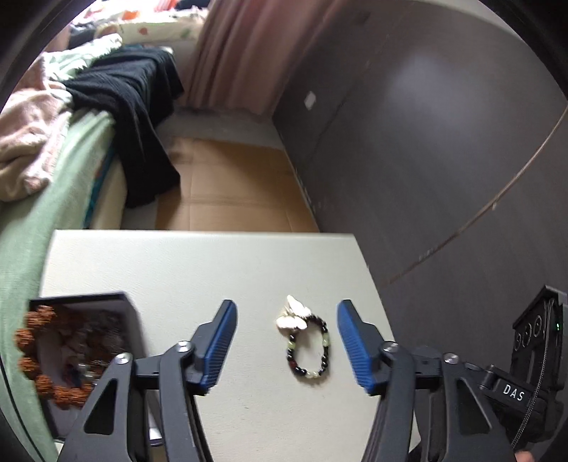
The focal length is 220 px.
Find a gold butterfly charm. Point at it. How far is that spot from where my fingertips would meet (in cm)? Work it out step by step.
Where the fingertips would meet: at (285, 304), depth ≈ 13.1 cm
Gold butterfly charm: at (294, 315), depth ≈ 23.2 cm
Forward = object depth − fingertip depth = 23.2 − 13.1 = 10.1 cm
Right of the fingertips ≈ 1.0 cm
Down from the fingertips ≈ 4.0 cm
Straight-line distance = √(forward² + right² + down²) = √(10.1² + 1.0² + 4.0²) = 10.9 cm
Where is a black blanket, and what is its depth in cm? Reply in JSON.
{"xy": [141, 92], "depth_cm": 41.9}
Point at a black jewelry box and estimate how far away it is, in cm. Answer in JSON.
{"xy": [133, 342], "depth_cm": 11.4}
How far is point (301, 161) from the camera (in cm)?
111.1
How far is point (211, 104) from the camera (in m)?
1.148
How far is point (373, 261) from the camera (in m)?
0.713
